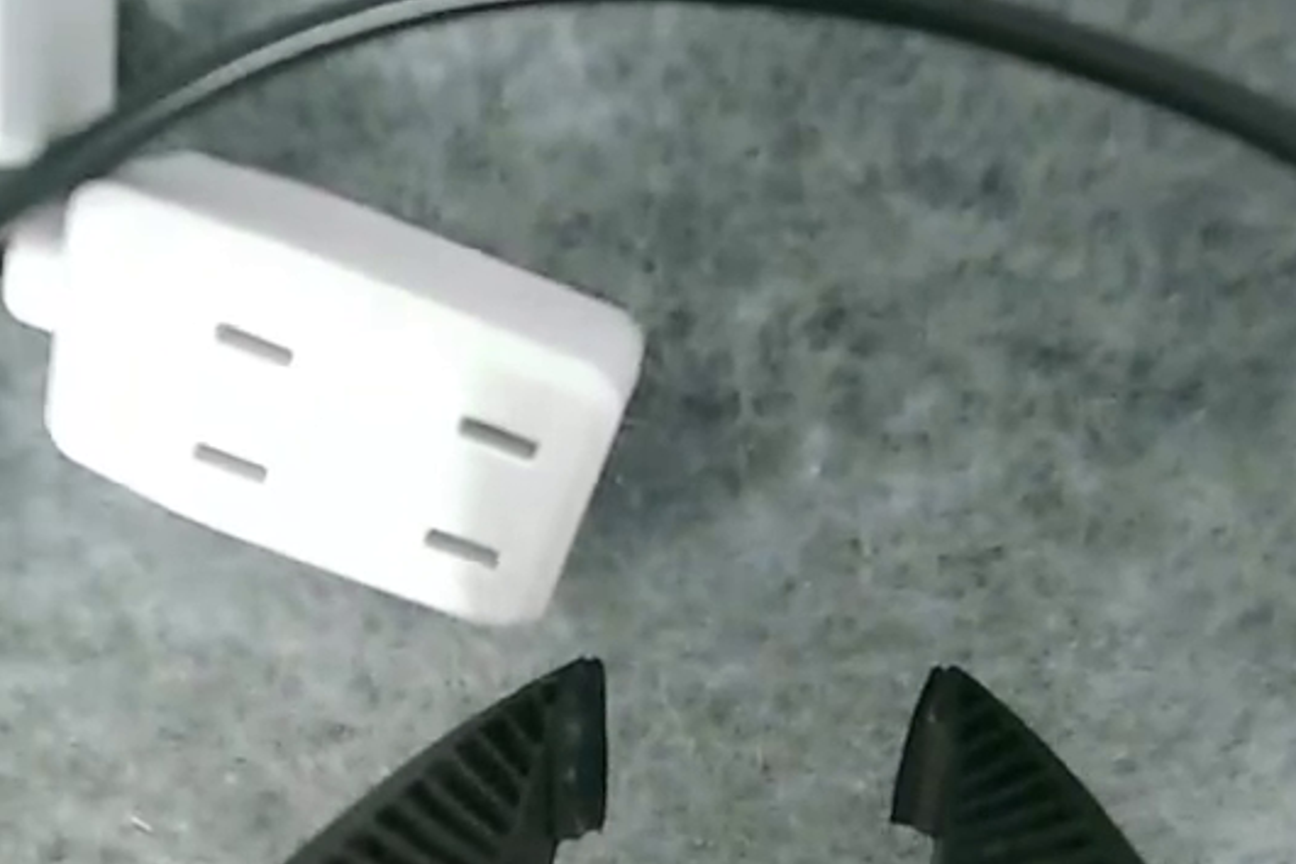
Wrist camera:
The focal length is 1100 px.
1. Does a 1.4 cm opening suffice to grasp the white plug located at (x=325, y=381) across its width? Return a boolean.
False
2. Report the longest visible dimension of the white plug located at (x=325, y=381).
Measured along its longest side, the white plug located at (x=325, y=381) is about 5.7 cm.
